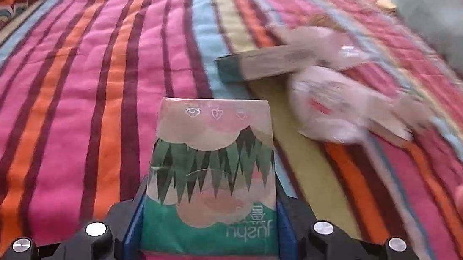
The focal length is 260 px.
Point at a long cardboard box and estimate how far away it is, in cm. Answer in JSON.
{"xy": [260, 61], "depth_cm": 20.7}
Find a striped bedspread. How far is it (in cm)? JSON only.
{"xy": [62, 106], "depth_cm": 19.4}
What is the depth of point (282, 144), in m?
0.190
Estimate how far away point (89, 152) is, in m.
0.166
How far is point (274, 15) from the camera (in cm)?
38.2
